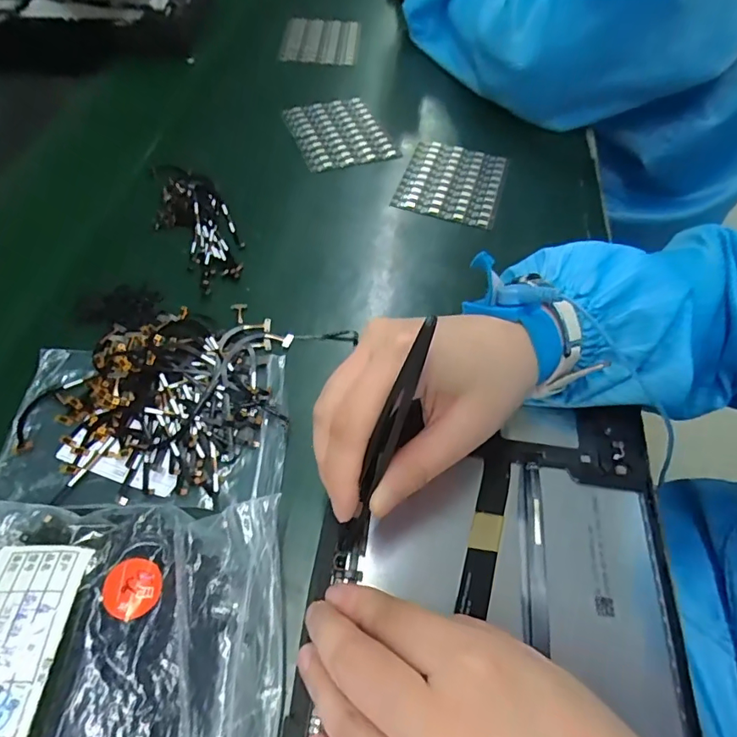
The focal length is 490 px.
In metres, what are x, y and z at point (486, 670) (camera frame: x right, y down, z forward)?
(0.035, 0.089, 0.144)

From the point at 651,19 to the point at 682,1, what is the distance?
0.069 ft

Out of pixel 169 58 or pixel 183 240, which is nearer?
pixel 183 240

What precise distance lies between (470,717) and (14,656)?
17.4 centimetres

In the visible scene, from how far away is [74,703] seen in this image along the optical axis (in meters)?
0.191

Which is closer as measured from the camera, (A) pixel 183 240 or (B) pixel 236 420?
(B) pixel 236 420

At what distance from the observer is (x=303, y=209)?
38.6 cm

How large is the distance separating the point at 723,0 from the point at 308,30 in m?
0.392

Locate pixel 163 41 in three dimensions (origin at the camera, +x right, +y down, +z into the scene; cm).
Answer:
(-22.0, -35.0, 52.9)

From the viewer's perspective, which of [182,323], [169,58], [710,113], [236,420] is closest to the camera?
[236,420]

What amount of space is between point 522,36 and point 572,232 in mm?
175

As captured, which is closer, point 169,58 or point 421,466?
point 421,466

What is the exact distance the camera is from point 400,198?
1.561 feet

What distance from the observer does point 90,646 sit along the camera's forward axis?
200mm

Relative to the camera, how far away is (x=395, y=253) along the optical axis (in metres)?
0.366

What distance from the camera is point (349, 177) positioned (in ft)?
1.373

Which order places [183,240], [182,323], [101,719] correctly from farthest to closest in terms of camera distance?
[183,240]
[182,323]
[101,719]

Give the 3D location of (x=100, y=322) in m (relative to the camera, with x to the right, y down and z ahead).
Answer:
(-0.172, -0.030, 0.316)

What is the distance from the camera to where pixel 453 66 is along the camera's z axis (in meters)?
0.512

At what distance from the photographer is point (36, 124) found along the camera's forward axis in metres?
0.552

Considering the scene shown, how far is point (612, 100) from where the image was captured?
0.437 metres

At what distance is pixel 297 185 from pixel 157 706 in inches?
13.86

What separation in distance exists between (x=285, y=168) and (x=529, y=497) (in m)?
0.327
